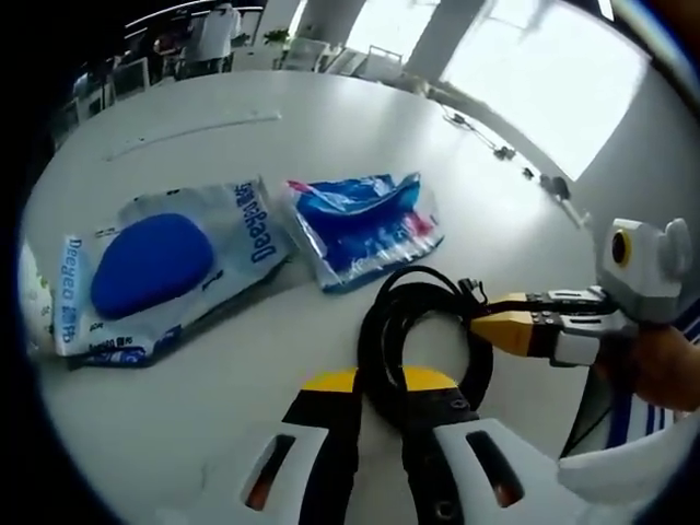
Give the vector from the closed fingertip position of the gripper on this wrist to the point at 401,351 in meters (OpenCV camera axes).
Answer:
(0.021, 0.002, 0.016)

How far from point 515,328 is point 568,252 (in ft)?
1.654

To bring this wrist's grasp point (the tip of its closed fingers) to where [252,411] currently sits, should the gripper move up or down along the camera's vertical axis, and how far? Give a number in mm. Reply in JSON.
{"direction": "down", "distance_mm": 25}

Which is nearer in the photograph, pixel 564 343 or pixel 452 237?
pixel 564 343

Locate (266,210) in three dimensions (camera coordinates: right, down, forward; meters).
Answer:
(-0.074, -0.041, 0.146)

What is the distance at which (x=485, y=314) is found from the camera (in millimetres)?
163

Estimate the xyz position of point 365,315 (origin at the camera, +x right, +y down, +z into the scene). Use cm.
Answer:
(-0.4, 3.0, 15.2)

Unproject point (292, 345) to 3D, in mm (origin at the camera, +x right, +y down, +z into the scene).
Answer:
(-47, 44, 125)

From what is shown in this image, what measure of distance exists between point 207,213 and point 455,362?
219 mm

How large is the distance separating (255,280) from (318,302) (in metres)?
0.044

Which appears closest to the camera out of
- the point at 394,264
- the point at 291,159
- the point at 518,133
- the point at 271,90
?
the point at 394,264

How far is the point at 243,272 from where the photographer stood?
124 mm

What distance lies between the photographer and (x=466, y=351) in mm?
163

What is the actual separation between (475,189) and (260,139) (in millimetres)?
345

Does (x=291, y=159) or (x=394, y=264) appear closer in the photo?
(x=394, y=264)

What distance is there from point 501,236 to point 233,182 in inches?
13.35

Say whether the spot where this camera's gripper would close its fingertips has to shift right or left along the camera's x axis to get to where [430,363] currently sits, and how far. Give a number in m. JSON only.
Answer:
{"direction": "right", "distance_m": 0.042}

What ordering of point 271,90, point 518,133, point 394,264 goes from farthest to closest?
point 518,133 → point 271,90 → point 394,264

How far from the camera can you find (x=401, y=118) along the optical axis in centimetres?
48.5

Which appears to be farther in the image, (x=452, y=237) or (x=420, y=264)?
(x=452, y=237)

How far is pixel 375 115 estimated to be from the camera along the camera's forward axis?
43.0cm

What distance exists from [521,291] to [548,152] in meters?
2.029

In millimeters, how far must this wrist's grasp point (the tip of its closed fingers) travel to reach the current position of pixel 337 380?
32

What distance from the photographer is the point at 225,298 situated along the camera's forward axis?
112 mm

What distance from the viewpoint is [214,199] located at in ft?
0.488

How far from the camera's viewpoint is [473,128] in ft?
2.771

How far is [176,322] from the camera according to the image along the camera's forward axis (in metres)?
0.095
